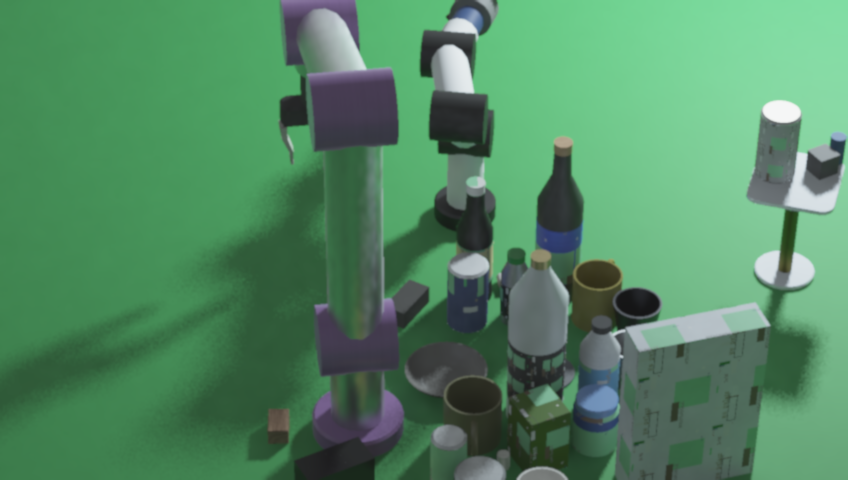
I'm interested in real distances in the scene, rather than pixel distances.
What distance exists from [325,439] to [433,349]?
0.271 m

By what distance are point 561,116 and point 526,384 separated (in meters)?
0.847

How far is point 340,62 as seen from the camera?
10.675 feet

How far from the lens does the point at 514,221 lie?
395.9 cm

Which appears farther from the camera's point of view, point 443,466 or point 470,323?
point 470,323

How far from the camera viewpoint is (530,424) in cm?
339.4

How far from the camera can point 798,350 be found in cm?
369.6

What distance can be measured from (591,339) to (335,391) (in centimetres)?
39.5

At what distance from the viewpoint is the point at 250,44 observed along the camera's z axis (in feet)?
14.400

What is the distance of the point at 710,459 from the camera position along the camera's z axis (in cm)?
343.0

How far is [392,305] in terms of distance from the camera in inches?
134.26

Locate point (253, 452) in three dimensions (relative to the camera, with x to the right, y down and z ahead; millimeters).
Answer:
(-259, 323, 3508)

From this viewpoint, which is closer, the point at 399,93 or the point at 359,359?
the point at 359,359

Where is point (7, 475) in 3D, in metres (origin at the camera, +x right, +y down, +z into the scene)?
(-0.626, 0.354, 3.468)

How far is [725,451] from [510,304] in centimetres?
38.7

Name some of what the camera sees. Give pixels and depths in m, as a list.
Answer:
- mug [595,292]: 3.676 m

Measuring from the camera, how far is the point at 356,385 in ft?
11.281
